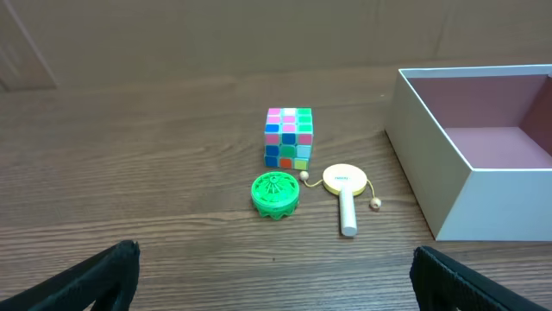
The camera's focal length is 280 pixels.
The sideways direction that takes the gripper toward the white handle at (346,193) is right.
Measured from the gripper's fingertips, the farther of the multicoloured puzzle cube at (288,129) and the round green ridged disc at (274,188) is the multicoloured puzzle cube.
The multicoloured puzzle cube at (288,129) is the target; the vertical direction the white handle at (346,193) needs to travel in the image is up.
